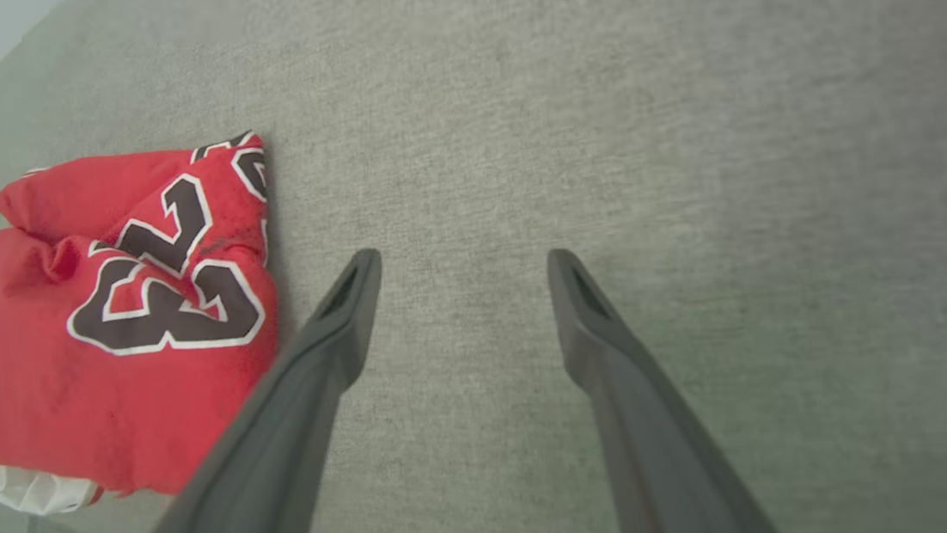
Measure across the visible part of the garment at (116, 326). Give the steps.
Physical size ≈ 15.8 cm
Edges: (115, 156), (117, 491)
Size in pixels = √((117 - 115)² + (491 - 156)²) = 335 px
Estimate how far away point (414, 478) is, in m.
0.148
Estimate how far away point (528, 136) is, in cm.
14.5
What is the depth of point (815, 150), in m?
0.113
